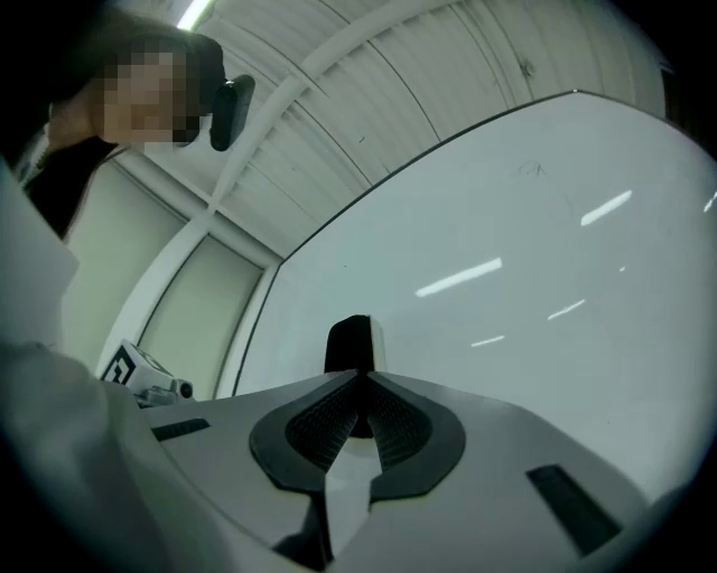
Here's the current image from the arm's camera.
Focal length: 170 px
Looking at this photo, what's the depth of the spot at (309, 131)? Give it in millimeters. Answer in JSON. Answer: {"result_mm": 972}
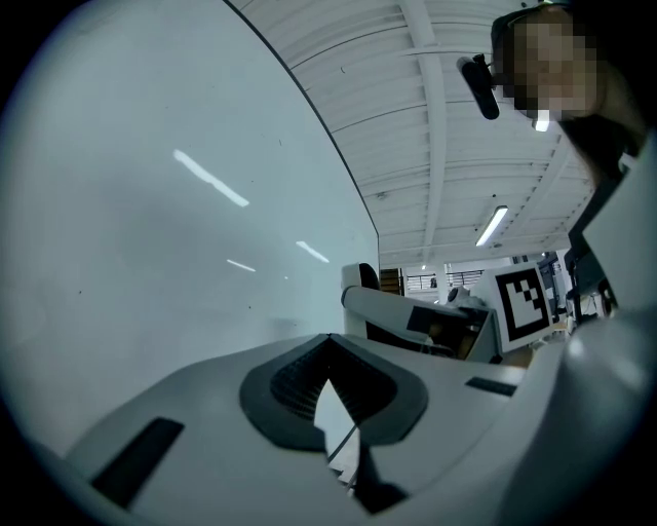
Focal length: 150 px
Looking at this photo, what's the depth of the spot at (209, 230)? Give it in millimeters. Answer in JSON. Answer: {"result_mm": 132}
